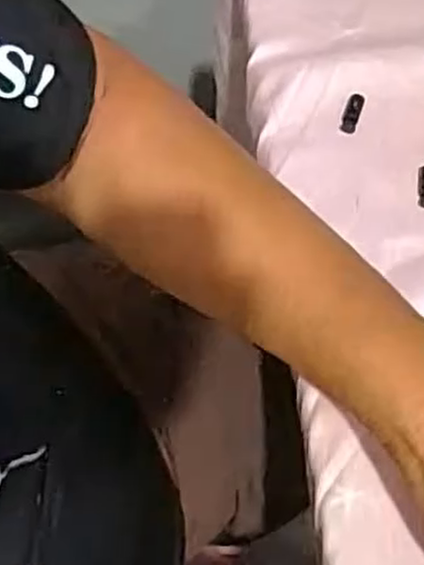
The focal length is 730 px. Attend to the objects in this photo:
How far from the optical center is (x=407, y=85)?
1.400 ft

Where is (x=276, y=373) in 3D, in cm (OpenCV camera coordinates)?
(5.0, 6.8, 55.4)

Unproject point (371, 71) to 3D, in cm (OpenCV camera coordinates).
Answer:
(9.9, -13.1, 43.5)

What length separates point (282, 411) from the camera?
0.56 m

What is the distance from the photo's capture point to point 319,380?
280 millimetres

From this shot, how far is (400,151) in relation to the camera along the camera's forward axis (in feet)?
1.34

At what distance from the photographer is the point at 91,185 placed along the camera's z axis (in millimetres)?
325

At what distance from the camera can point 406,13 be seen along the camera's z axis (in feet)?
1.49

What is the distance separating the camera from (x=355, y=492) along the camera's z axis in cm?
32.6

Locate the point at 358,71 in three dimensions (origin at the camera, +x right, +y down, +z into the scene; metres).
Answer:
(0.091, -0.131, 0.436)

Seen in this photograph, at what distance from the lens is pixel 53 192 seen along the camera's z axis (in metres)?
0.34

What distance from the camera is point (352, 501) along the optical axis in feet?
1.06
